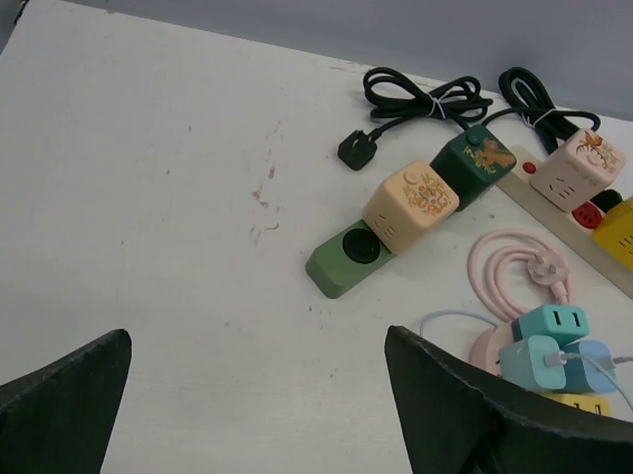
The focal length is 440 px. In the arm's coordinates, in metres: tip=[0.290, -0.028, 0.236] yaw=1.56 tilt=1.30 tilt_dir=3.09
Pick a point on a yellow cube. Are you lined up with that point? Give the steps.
Yellow cube: pixel (413, 200)
Where the gripper would land, going straight down: (226, 414)
Gap right in the picture ≈ 0.144 m
Gap up in the picture ≈ 0.166 m
Picture right, in the arm's axes = (cos(yaw), sin(yaw)) = (cos(1.56), sin(1.56)) = (0.011, 1.000)
Picture up, in the arm's axes = (-sin(yaw), cos(yaw)) = (-1.000, 0.011)
Move = gap right × picture right + gap up × picture up = 0.144 × (0.011, 1.000) + 0.166 × (-1.000, 0.011) = (-0.164, 0.146) m
New position = tip + move = (0.290, -0.028) + (-0.164, 0.146) = (0.126, 0.118) m
Length of the move = √((-0.164)² + 0.146²) = 0.220 m
Lined up (within 0.02 m)? 0.220 ≥ 0.02, so no
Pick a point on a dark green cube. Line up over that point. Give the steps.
Dark green cube: pixel (472, 161)
Where the gripper would land, going straight down: (226, 414)
Gap right in the picture ≈ 0.211 m
Gap up in the picture ≈ 0.218 m
Picture right, in the arm's axes = (cos(yaw), sin(yaw)) = (cos(1.56), sin(1.56)) = (0.011, 1.000)
Picture up, in the arm's axes = (-sin(yaw), cos(yaw)) = (-1.000, 0.011)
Move = gap right × picture right + gap up × picture up = 0.211 × (0.011, 1.000) + 0.218 × (-1.000, 0.011) = (-0.216, 0.213) m
New position = tip + move = (0.290, -0.028) + (-0.216, 0.213) = (0.074, 0.185) m
Length of the move = √((-0.216)² + 0.213²) = 0.303 m
Lined up before moving (within 0.02 m)? 0.303 ≥ 0.02, so no
